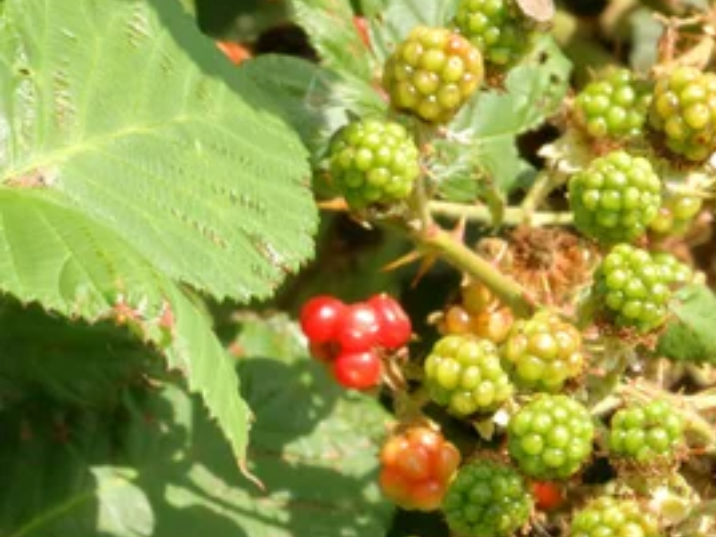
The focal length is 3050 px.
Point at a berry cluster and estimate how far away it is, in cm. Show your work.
Location: (356, 335)
Endpoints: (303, 332), (410, 340)
Size in pixels = sqrt((410 - 303)^2 + (340 - 332)^2) = 107 px
True size ≈ 1.4 cm
Distance = focal length * true size / size in pixels = 3050 * 1.4 / 107 = 39.9 cm
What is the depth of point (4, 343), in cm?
40.5
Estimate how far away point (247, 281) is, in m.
0.38
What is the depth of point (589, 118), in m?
0.39
